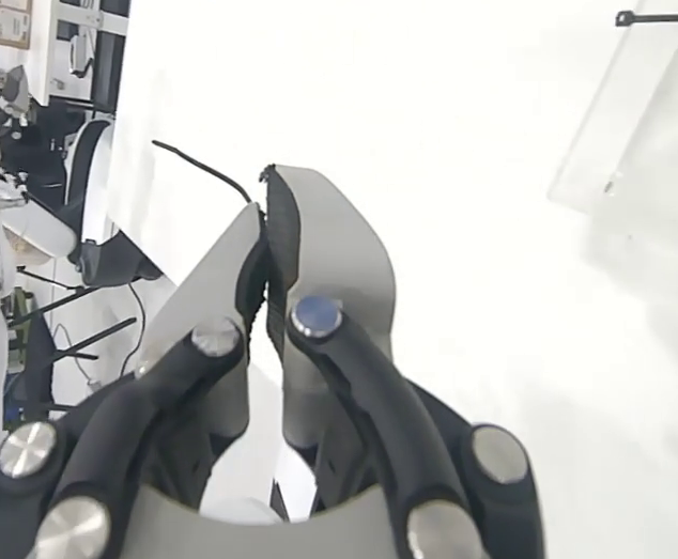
Question: Which one is less deep in the scene, pixel (156, 518) or pixel (127, 303)?
Answer: pixel (156, 518)

Question: farther from camera: pixel (448, 346) or pixel (234, 358)?
Answer: pixel (448, 346)

Question: I need the actual distance from pixel (354, 422) to pixel (273, 138), not the on-screen one. A rough figure will do.
Answer: 0.35 m

